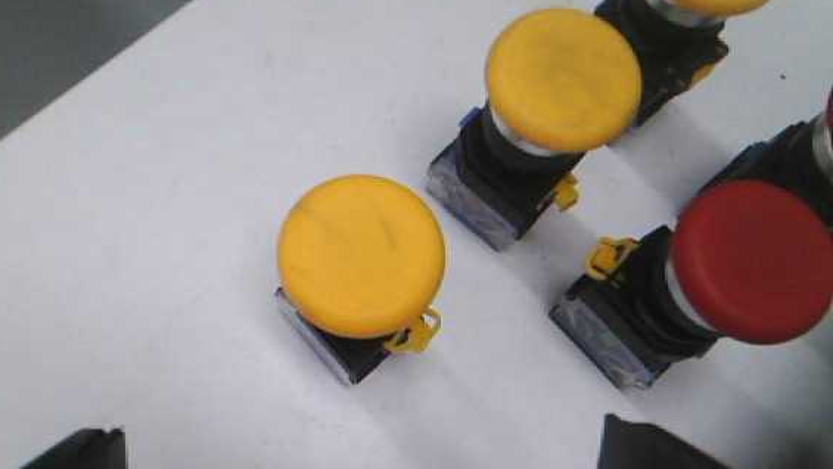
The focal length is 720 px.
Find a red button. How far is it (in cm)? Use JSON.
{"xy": [752, 249], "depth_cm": 16.3}
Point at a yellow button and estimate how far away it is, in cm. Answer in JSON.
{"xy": [363, 251], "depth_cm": 16.0}
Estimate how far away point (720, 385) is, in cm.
23.4
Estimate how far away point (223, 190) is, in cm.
23.7
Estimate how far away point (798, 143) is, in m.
0.198
